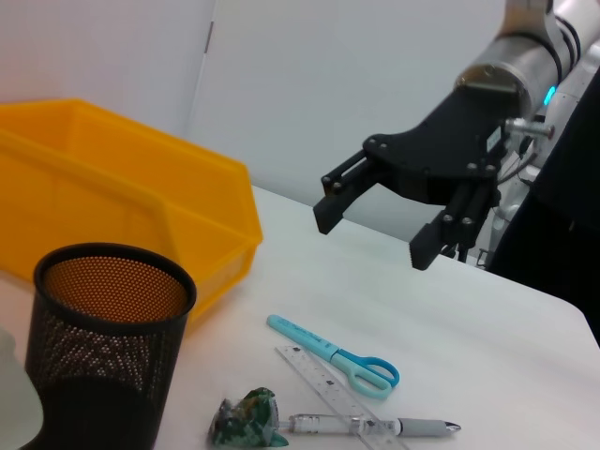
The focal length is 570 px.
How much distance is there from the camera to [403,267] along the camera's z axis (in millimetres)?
713

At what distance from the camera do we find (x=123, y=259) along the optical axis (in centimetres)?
33.9

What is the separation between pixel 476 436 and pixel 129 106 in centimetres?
49.9

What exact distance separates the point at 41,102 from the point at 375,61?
1.457ft

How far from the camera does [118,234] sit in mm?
404

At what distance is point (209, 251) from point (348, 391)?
0.18 m

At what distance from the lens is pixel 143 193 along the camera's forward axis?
38.5 cm

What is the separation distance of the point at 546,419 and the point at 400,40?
19.54 inches

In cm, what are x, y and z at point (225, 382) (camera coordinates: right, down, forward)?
(-4.9, 11.2, 41.4)

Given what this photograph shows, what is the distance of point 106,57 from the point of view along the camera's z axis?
1.921 feet

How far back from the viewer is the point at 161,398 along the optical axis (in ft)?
1.05

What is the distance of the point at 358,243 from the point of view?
0.74 metres

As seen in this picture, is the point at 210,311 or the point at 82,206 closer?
the point at 82,206

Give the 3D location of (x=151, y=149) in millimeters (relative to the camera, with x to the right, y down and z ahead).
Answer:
(-128, -70, 517)

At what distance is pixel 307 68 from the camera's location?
2.594 feet

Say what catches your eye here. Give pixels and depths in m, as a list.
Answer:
- scissors (343, 355): 0.478 m

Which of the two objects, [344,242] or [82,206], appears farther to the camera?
[344,242]

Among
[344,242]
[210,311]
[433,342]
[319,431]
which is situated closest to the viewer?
[319,431]
